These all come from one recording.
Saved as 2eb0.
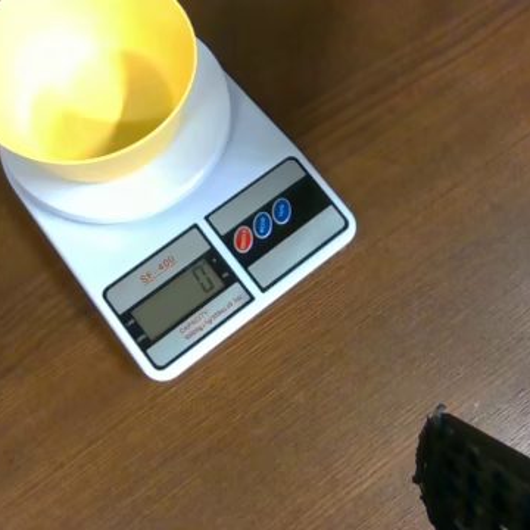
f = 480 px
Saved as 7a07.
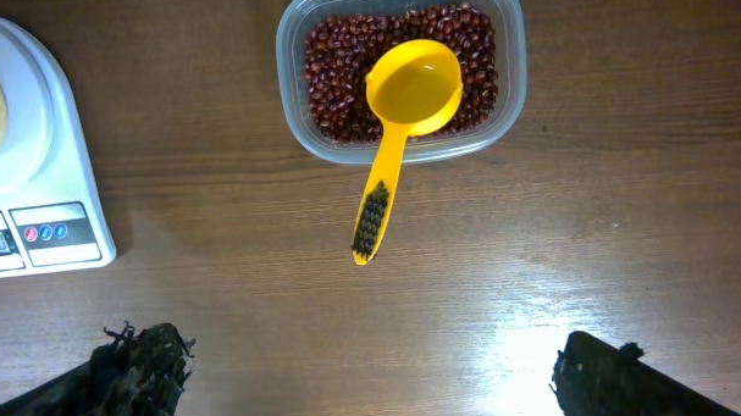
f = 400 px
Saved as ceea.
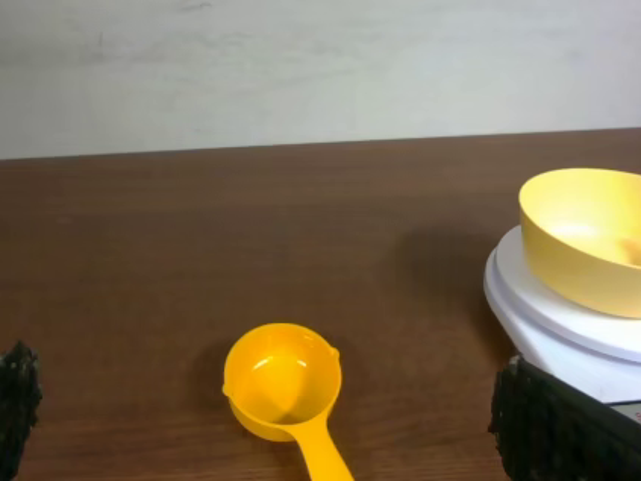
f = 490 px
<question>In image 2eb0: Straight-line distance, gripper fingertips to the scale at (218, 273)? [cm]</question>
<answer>~18 centimetres.</answer>
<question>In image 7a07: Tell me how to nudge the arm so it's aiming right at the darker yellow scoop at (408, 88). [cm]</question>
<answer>2 centimetres to the right and 3 centimetres up.</answer>
